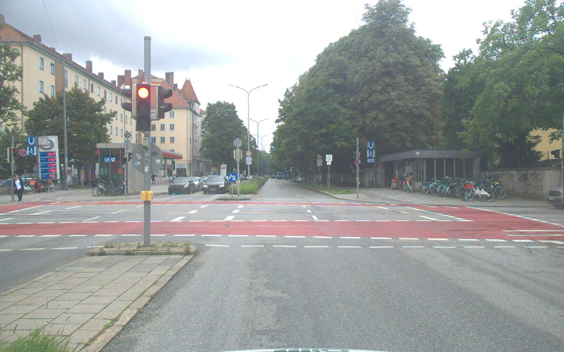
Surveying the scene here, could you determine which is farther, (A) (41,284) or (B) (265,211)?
(B) (265,211)

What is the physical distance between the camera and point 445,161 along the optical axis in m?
35.1

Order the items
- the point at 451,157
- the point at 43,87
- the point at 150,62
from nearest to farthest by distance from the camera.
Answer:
the point at 150,62
the point at 451,157
the point at 43,87

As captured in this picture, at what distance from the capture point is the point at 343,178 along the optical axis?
232ft

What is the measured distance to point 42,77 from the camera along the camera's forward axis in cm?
5989

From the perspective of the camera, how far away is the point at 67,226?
1420cm

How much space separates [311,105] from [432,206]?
25.8m

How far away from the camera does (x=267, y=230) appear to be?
42.4 ft

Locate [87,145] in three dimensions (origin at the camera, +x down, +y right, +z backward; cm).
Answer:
(-278, -2116, -5028)

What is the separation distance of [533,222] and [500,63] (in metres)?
14.7

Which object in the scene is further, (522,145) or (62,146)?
(62,146)

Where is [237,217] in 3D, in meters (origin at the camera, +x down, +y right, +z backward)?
(1.50, -1.77, -16.99)

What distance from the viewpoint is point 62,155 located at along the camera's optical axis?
51.5 meters

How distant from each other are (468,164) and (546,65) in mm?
12808

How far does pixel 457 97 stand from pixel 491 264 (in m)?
32.4

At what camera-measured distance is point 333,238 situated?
11.4m

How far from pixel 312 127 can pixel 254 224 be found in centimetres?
3278

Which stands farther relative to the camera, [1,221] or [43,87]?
[43,87]

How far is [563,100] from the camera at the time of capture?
26469 millimetres

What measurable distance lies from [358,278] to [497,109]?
23.7 meters

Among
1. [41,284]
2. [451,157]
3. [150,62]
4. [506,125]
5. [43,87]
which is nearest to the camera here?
[41,284]

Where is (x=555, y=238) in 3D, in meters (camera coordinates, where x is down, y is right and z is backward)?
(1.51, 6.58, -11.59)

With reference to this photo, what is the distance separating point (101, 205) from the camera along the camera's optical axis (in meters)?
24.2
